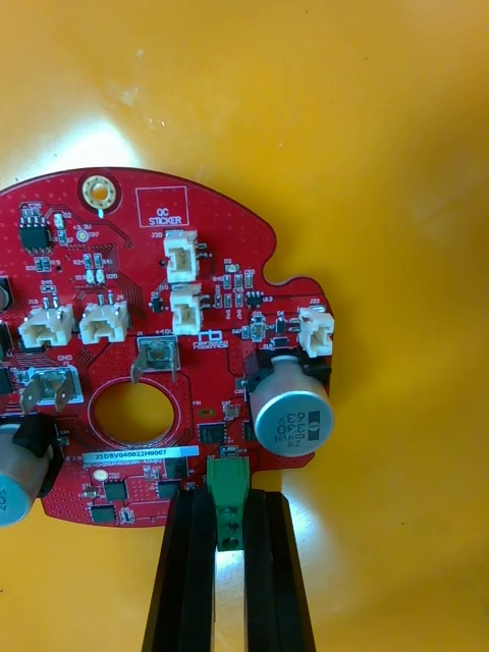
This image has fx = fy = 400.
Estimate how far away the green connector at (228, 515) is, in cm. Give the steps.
Actual span ≈ 2.3 cm
Edge pixels: (228, 456), (228, 550)
Span in the image = 550 − 456 = 94 px
Distance from the camera = focal length × actual span ÷ span in the image = 400 × 2.3 ÷ 94 = 9.8 cm
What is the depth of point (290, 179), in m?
0.086
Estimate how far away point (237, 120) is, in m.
0.083
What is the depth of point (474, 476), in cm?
10.3
